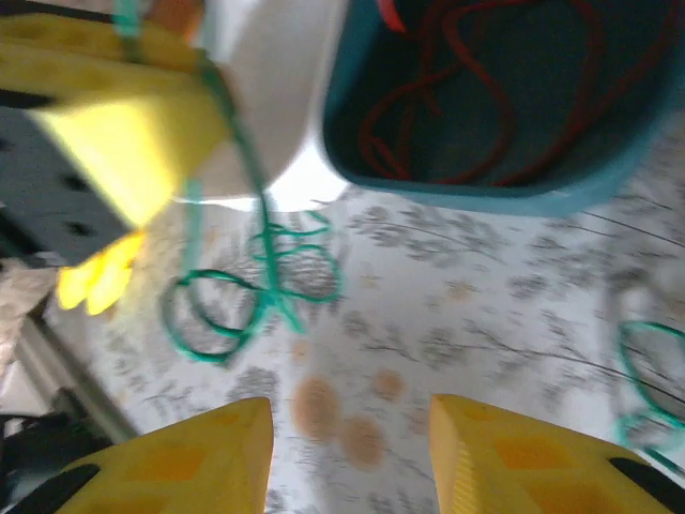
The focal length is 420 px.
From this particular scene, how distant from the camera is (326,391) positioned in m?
0.271

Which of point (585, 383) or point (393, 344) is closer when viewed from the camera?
point (585, 383)

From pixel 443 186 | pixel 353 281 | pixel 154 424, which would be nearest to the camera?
pixel 443 186

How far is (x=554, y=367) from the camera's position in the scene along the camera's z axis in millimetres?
196

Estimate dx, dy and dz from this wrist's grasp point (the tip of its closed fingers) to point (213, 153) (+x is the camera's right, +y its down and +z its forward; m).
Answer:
(-0.036, -0.063, 0.016)

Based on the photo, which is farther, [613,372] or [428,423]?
[428,423]

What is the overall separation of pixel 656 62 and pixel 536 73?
0.178 ft

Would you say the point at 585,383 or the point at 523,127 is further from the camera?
the point at 523,127

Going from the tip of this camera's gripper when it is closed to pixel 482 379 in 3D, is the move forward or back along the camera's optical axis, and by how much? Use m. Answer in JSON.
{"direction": "forward", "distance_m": 0.122}

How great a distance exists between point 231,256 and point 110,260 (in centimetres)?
16.8

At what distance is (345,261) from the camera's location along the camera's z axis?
0.285m

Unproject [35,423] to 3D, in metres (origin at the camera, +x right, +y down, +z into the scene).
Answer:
(-0.323, 0.174, 0.431)

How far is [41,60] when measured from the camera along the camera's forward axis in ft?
0.316

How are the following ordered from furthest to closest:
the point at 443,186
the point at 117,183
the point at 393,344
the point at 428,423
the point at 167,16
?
1. the point at 167,16
2. the point at 393,344
3. the point at 428,423
4. the point at 443,186
5. the point at 117,183

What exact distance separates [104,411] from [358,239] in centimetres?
33.9

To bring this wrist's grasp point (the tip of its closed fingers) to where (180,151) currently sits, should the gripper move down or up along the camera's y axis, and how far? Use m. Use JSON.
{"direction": "up", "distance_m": 0.062}

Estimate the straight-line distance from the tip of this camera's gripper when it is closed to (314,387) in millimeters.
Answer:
193

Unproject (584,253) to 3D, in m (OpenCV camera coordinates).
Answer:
(0.115, -0.002, 0.199)

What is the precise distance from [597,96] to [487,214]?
78mm

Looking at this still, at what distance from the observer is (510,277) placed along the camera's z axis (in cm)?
21.7

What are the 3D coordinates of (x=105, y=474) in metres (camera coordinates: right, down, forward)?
(-0.036, 0.033, 0.062)

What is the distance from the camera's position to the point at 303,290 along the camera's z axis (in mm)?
302

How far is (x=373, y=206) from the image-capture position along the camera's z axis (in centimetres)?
28.2

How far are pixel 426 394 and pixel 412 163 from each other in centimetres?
13.9

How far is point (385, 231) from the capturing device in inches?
10.64

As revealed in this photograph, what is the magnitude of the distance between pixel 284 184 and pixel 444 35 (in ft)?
0.470

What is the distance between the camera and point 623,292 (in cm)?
18.6
